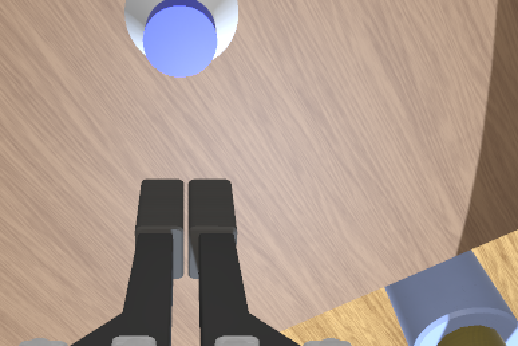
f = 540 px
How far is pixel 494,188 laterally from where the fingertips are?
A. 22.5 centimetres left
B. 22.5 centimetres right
B. 22.5 centimetres right
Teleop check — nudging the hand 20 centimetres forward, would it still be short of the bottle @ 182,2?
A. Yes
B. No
B. No
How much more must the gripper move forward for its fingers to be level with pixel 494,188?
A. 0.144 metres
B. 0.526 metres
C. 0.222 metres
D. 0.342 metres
C. 0.222 metres
